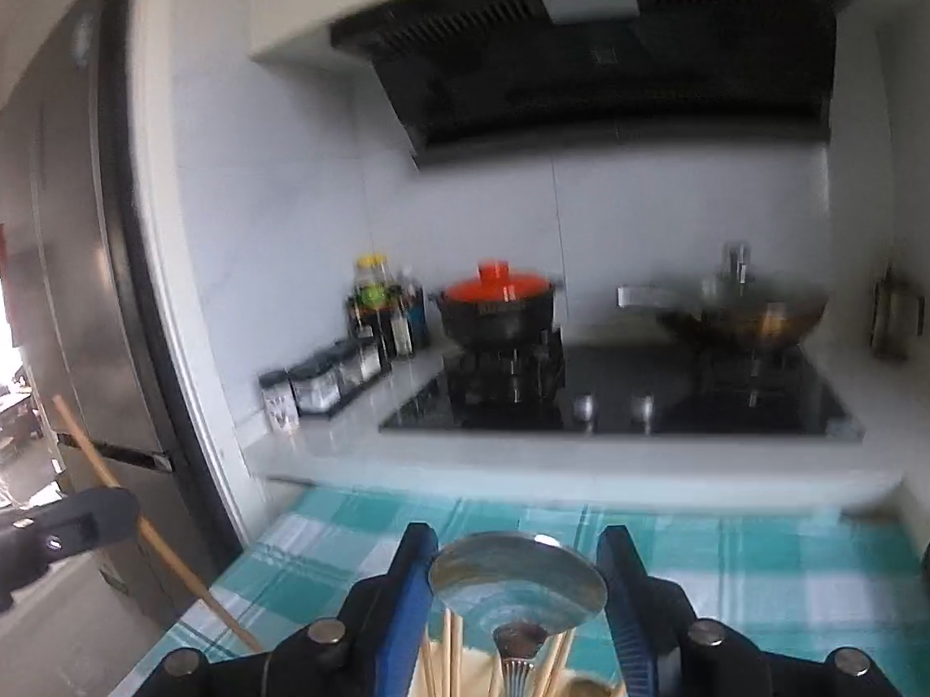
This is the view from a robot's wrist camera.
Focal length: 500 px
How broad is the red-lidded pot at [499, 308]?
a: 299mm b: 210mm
b
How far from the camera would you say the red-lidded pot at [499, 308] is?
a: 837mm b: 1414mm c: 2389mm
a
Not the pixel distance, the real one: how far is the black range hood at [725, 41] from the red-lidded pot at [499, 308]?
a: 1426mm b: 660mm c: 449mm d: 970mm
b
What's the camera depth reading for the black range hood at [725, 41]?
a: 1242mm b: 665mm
b
